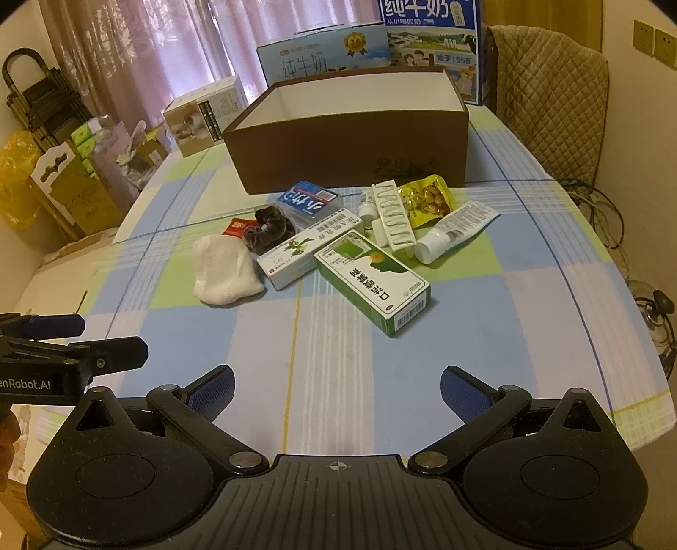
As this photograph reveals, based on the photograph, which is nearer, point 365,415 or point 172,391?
point 172,391

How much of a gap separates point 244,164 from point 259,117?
13.0cm

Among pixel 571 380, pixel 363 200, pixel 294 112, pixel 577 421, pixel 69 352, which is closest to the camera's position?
pixel 577 421

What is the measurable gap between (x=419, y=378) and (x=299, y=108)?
57.4cm

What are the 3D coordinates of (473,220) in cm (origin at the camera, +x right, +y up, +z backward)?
(16.4, 8.8, -35.3)

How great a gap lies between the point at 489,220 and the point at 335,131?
0.226 m

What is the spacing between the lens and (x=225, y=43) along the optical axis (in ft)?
3.676

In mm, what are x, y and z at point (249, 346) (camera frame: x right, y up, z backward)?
(-90, -55, -313)

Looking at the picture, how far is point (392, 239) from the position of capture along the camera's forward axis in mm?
319

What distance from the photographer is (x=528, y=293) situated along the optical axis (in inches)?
11.28

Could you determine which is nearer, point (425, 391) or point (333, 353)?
point (425, 391)

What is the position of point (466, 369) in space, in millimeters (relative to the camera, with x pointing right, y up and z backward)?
(112, -67, -256)

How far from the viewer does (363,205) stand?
14.87 inches

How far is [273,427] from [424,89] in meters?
0.600

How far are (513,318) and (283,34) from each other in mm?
1619

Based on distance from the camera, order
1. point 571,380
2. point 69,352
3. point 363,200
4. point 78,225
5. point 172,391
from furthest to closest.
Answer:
point 78,225
point 363,200
point 571,380
point 69,352
point 172,391

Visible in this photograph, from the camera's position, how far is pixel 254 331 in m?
0.324

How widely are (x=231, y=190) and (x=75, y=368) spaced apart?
46.3 centimetres

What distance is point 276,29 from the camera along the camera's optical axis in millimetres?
1120

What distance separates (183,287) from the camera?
387 millimetres

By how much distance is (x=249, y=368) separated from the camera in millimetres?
297

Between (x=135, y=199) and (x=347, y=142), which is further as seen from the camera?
(x=135, y=199)

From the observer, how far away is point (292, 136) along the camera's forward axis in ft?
1.271
